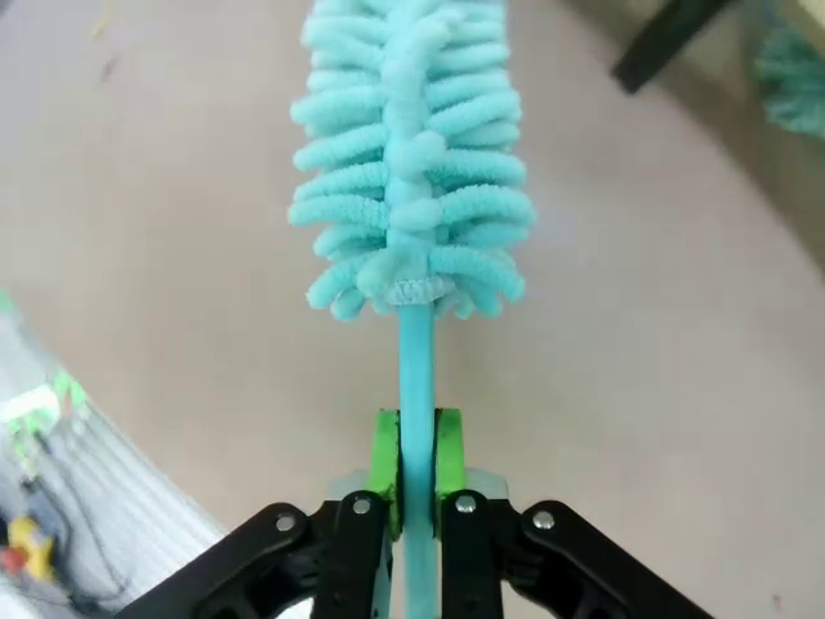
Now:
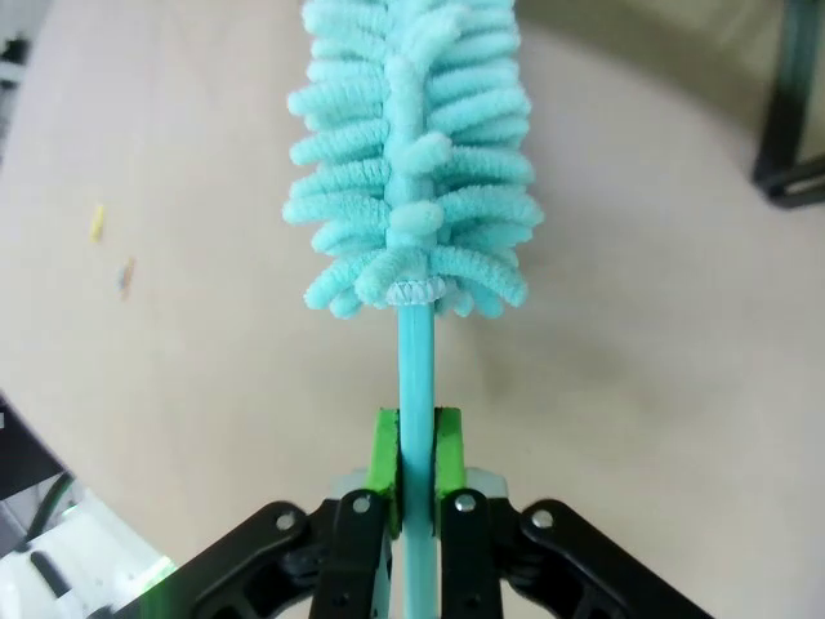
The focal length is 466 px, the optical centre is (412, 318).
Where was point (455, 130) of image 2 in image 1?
moved
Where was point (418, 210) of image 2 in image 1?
moved
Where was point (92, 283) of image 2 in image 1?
[74, 77]
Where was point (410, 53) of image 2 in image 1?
moved
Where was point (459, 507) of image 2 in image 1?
on the gripper
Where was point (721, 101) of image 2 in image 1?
[594, 20]
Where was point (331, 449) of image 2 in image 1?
[229, 216]
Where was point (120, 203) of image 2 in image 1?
[124, 17]
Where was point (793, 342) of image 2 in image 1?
[631, 198]
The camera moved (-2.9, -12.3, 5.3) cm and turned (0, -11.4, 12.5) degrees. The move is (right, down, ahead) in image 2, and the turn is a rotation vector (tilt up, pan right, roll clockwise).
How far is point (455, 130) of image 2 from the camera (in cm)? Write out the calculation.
In image 1: it moved, so can't triangulate
Estimated depth ≈ 11.4 cm
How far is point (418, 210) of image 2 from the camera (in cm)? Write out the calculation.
In image 1: it moved, so can't triangulate
Estimated depth ≈ 10.9 cm
